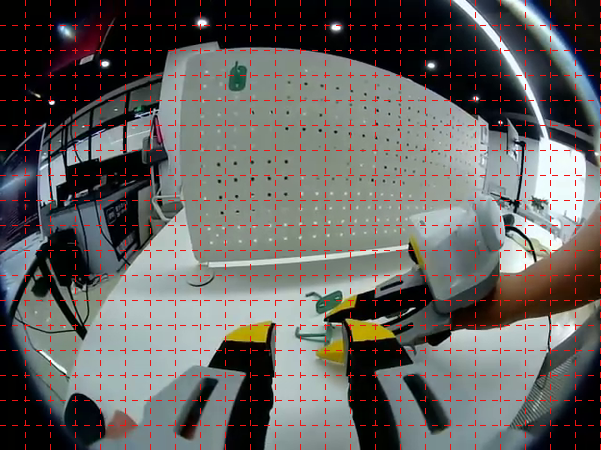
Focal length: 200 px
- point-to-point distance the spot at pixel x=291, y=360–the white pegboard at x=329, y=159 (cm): 28
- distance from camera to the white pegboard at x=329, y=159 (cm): 30
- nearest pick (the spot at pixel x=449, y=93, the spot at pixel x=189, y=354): spot at pixel x=189, y=354
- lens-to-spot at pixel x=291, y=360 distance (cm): 18
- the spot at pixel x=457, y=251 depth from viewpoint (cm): 10
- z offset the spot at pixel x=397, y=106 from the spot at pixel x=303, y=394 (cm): 15
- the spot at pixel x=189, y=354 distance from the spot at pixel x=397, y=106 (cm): 49
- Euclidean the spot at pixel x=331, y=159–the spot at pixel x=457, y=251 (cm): 25
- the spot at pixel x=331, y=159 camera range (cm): 30
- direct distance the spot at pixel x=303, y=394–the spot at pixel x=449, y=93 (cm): 480
